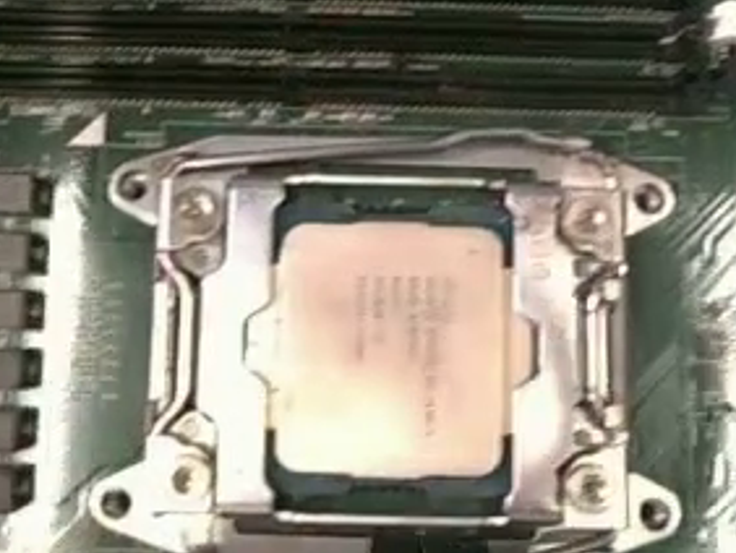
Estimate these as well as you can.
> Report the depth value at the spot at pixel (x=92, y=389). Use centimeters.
18.7 centimeters
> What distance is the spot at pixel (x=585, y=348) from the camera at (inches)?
7.2 inches
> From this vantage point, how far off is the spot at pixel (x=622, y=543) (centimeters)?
18.5 centimeters
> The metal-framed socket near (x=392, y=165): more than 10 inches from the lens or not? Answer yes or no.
no
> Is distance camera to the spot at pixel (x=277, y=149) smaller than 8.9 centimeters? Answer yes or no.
no
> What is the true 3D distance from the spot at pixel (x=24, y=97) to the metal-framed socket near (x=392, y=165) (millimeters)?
70 millimeters
